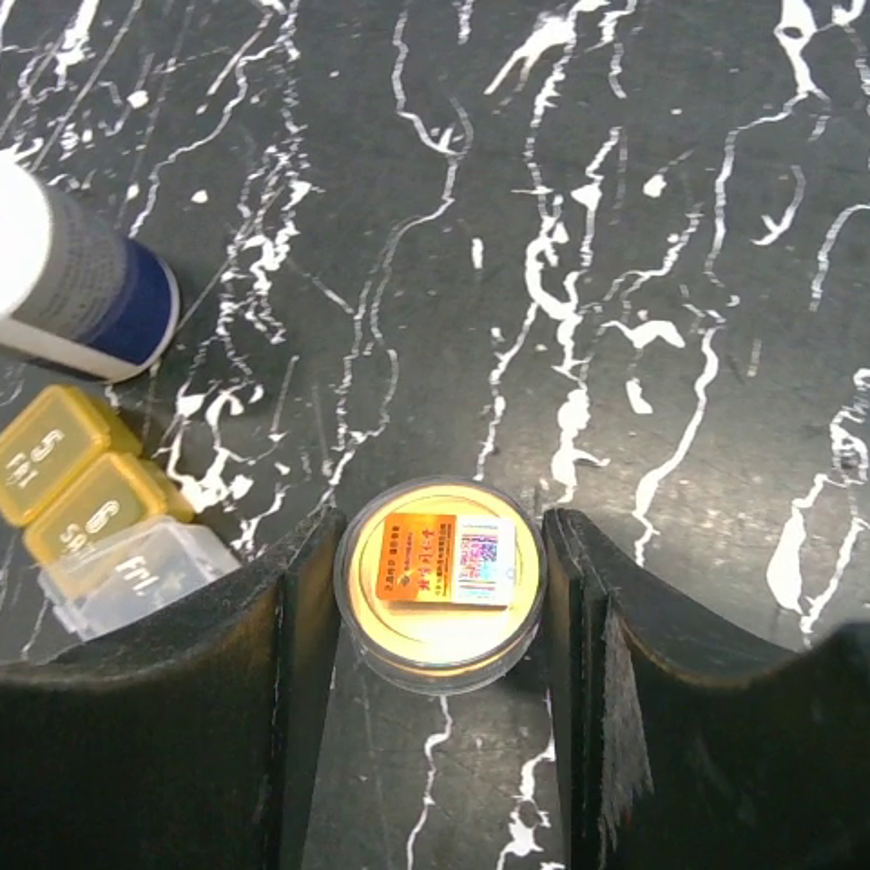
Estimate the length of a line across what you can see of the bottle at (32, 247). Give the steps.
True size ≈ 4.3 cm
Edge pixels: (1, 344), (51, 189)
Apparent size = √((51 - 1)² + (344 - 189)²) = 163 px
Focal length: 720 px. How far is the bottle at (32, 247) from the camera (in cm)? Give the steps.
Distance = focal length · true size / apparent size = 720 · 4.3 / 163 = 19.0 cm
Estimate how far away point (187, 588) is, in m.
0.198
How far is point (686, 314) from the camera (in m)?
0.216
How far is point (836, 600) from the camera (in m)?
0.198
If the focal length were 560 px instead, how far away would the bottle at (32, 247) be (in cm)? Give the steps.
Distance = focal length · true size / apparent size = 560 · 4.3 / 163 = 14.8 cm
